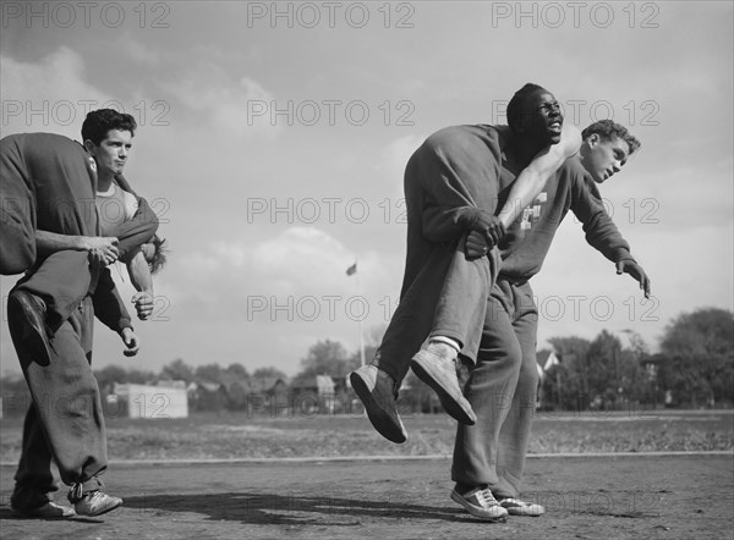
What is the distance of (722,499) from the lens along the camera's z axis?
4410mm

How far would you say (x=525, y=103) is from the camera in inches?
151

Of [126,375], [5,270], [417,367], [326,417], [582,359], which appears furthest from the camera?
[126,375]

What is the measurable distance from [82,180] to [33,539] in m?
1.56

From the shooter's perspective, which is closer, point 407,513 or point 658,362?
point 407,513

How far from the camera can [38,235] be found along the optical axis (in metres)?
3.69

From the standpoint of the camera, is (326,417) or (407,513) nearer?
(407,513)

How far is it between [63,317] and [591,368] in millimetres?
53367

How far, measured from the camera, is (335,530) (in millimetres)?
3377

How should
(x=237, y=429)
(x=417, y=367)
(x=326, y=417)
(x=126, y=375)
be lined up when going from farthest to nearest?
(x=126, y=375) > (x=326, y=417) > (x=237, y=429) > (x=417, y=367)

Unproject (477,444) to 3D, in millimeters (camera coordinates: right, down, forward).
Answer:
(496, 781, 3781)

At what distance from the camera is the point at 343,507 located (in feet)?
13.9

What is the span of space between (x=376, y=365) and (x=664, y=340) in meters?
64.6

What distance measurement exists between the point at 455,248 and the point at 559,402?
47.5 m

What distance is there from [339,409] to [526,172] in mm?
53628

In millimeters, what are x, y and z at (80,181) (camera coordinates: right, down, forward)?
(-1287, -398, 3785)

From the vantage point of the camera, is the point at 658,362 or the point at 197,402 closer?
the point at 658,362

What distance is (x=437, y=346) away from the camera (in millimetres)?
3229

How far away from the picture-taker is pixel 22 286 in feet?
11.4

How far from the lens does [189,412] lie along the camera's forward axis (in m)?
78.9

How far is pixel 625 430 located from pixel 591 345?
142 ft

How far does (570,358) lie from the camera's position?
6028 centimetres

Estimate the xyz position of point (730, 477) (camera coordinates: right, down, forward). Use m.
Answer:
(2.43, 1.38, 5.63)
